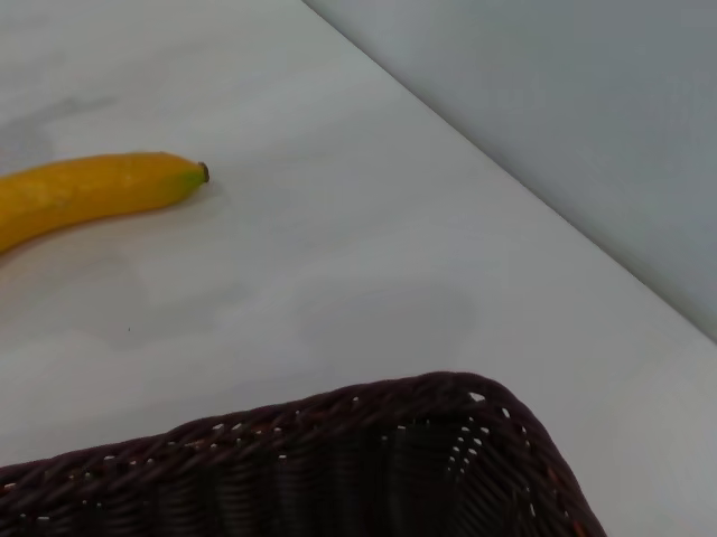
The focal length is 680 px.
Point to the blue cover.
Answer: No blue cover in view
Point to a banana.
Answer: [78, 190]
